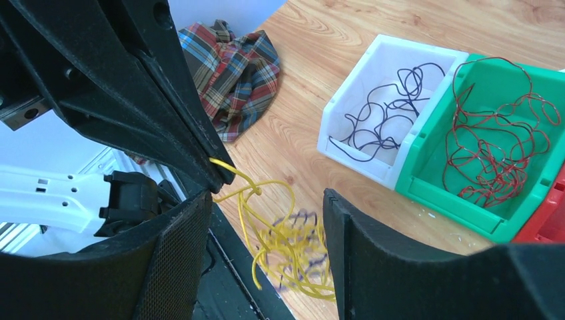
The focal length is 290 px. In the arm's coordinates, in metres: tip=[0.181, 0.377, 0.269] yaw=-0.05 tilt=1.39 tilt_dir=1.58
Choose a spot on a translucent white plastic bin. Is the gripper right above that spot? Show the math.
Translucent white plastic bin: at (393, 53)
Where the gripper would land: (348, 268)
Error right in the picture ~ 0.105 m
Error up in the picture ~ 0.263 m
Picture right, in the arm's axes = (cos(yaw), sin(yaw)) = (cos(-0.05), sin(-0.05)) = (0.999, -0.050)
Picture up, in the arm's axes = (-sin(yaw), cos(yaw)) = (0.050, 0.999)
Move = error right * picture right + error up * picture up = 0.105 * (0.999, -0.050) + 0.263 * (0.050, 0.999) = (0.118, 0.257) m
Target = tip + move = (0.181, 0.377) + (0.118, 0.257) = (0.299, 0.634) m
Length of the move = sqrt(0.118**2 + 0.257**2) = 0.283 m
Lined up (within 0.02 m)? 0.283 >= 0.02, so no
